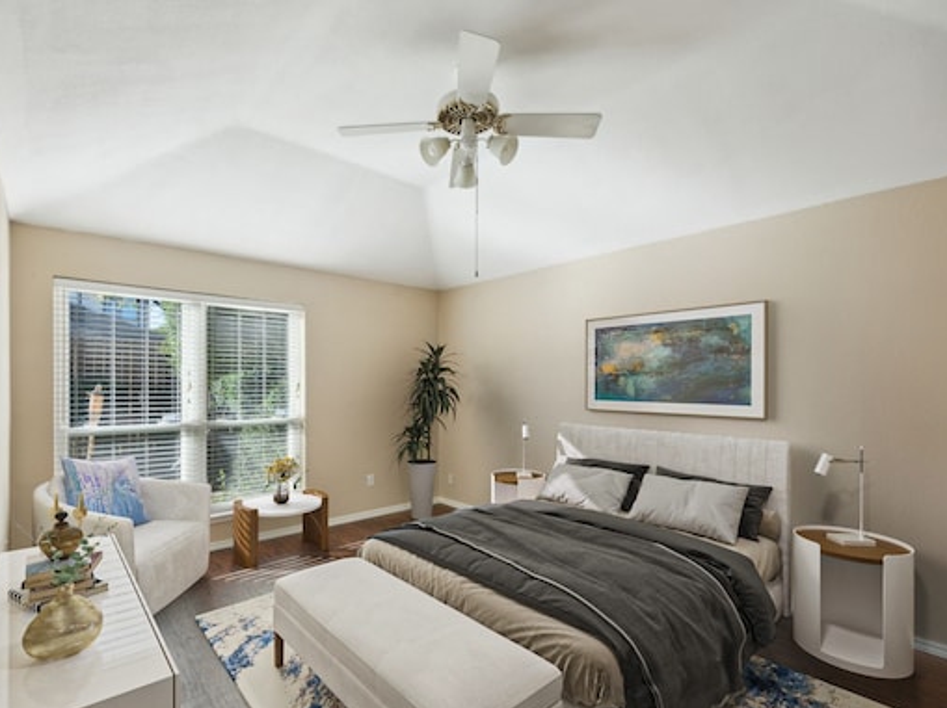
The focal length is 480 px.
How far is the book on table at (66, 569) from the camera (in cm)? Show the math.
Edges: (26, 566), (101, 561)
Real size ≈ 28.9 cm
Apparent size = √((101 − 26)² + (566 − 561)²) = 75 px
Distance = focal length × real size ÷ apparent size = 480 × 28.9 ÷ 75 = 185.0 cm
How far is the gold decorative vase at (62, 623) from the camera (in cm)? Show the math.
Edges: (88, 598), (33, 660)
Real size ≈ 25.8 cm
Apparent size = √((88 − 33)² + (660 − 598)²) = 83 px
Distance = focal length × real size ÷ apparent size = 480 × 25.8 ÷ 83 = 149.2 cm
